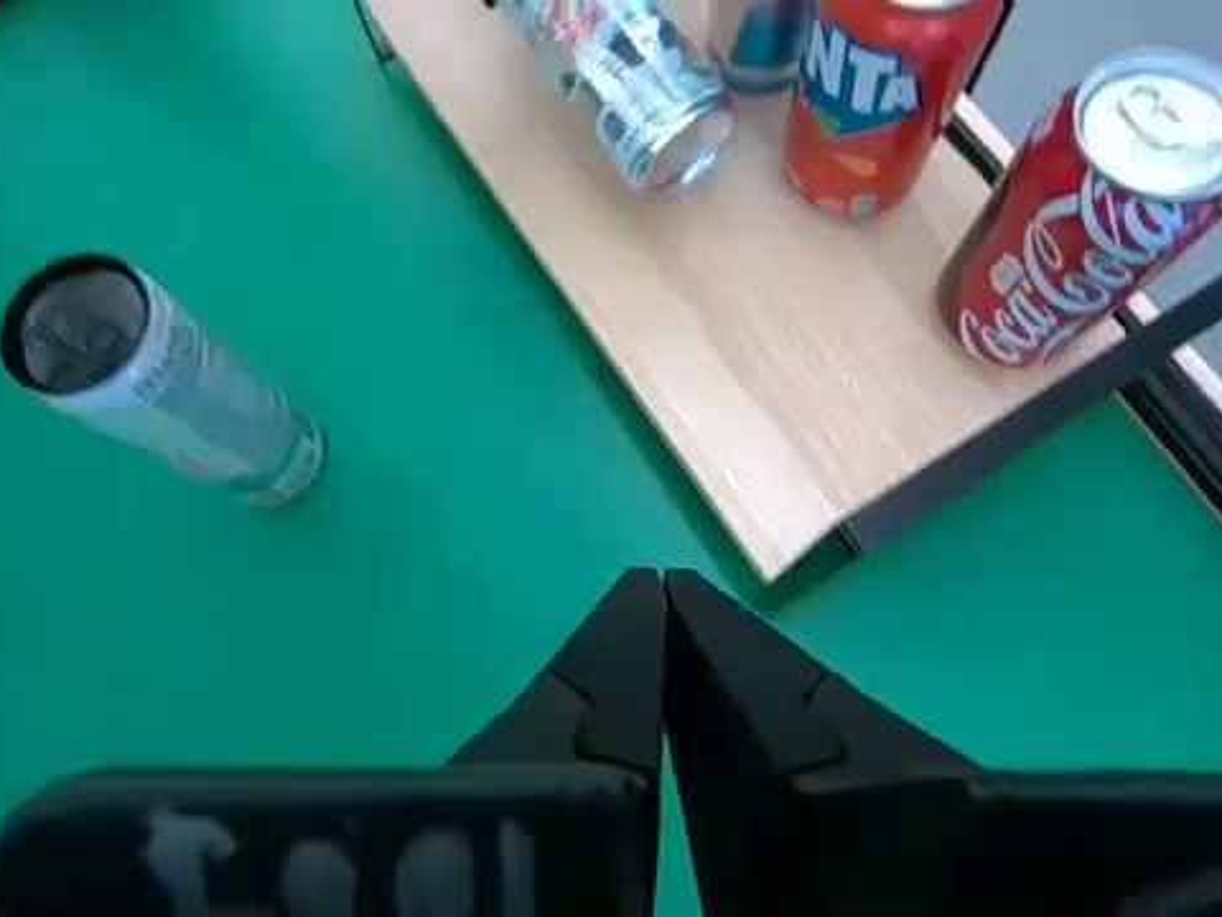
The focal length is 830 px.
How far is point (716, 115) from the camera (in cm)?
35.0
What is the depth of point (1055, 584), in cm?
37.8
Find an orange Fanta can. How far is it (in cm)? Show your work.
Pixel: (877, 92)
Edge pixels: (796, 86), (948, 114)
Span in the image = sqrt((948 - 796)^2 + (114 - 86)^2) = 155 px
Physical span ≈ 6.0 cm
Depth = focal length * physical span / span in the image = 830 * 6.0 / 155 = 32.1 cm
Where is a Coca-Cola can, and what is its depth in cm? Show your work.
Pixel: (1085, 207)
Edge pixels: (1026, 139), (1160, 273)
Span in the image = sqrt((1160 - 1026)^2 + (273 - 139)^2) = 190 px
Physical span ≈ 6.3 cm
Depth = focal length * physical span / span in the image = 830 * 6.3 / 190 = 27.5 cm
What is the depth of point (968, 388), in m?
0.352
